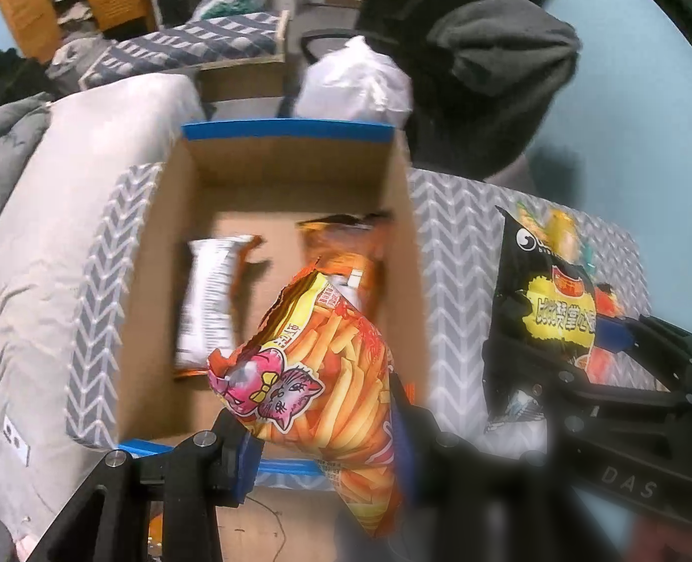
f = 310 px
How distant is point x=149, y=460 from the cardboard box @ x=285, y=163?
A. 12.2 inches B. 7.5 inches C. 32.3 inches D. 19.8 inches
A. 12.2 inches
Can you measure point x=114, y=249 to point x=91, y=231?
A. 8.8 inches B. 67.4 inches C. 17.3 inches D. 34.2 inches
C. 17.3 inches
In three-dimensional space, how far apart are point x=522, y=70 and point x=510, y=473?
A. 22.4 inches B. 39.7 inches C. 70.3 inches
A. 22.4 inches
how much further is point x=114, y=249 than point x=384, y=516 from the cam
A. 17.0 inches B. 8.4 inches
B. 8.4 inches
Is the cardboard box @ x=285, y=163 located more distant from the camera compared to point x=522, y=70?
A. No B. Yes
A. No
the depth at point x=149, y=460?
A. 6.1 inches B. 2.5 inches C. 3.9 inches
B. 2.5 inches
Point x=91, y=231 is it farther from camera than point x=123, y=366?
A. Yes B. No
A. Yes
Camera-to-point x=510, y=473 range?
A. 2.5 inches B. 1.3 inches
A. 2.5 inches
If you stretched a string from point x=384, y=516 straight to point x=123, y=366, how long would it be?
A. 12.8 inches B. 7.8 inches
B. 7.8 inches
